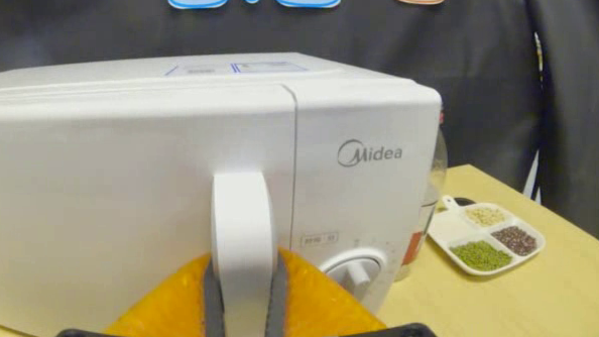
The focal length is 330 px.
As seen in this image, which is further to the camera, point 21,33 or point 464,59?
point 464,59

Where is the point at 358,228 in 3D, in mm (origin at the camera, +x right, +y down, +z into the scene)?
(33, 39, 176)

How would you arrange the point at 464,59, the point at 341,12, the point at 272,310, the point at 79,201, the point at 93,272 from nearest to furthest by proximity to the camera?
the point at 272,310 < the point at 79,201 < the point at 93,272 < the point at 341,12 < the point at 464,59

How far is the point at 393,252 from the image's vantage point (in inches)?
7.64

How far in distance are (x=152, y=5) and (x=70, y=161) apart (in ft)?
1.72

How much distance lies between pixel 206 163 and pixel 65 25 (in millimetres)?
562

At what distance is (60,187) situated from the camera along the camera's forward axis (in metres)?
0.13

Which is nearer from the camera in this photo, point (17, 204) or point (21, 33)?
point (17, 204)

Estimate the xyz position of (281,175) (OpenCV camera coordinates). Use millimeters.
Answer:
(-8, 4, 149)

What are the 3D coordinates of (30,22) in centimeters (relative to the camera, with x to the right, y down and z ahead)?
(-50.2, -29.0, 38.7)

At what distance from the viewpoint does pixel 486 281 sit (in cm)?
33.1

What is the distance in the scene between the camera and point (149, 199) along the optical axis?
0.14 m

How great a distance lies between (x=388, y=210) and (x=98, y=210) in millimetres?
153

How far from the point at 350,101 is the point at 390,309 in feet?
0.92

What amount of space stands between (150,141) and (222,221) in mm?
50

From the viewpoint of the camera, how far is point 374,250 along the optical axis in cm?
18.7

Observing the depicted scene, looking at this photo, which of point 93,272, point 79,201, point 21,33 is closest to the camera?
point 79,201

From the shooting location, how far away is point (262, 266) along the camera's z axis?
127 mm

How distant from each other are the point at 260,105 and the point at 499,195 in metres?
0.56

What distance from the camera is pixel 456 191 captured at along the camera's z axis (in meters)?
0.55

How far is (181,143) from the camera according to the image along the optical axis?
132 mm

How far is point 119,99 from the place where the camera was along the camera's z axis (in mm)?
123

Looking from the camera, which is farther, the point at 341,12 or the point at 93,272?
the point at 341,12
